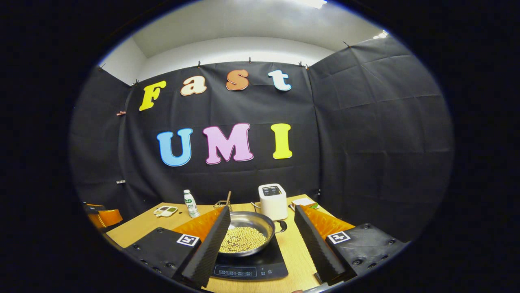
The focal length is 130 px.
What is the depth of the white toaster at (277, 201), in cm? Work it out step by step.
Actual span ≈ 12.5 cm
Edges: (260, 203), (287, 200)
Span in the image = sqrt((287 - 260)^2 + (203 - 200)^2) = 27 px
Depth = focal length * actual span / span in the image = 130 * 12.5 / 27 = 60.2 cm
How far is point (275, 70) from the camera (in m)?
1.12
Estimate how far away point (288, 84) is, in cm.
113.5
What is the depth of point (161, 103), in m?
0.85
